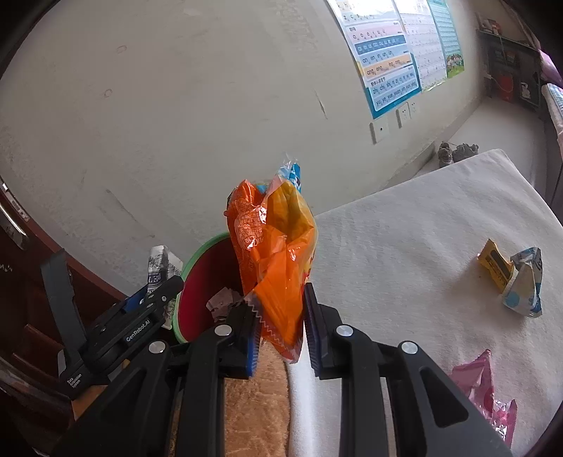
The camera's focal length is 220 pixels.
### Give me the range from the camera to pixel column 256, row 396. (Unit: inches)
7.0 in.

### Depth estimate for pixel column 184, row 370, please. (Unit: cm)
6.3 cm.

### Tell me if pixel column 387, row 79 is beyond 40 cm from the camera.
Yep.

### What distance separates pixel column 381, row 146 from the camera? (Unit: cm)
72.6 cm.

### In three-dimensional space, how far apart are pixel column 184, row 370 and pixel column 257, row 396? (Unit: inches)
6.4 in.

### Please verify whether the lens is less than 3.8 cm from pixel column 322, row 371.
Nope.

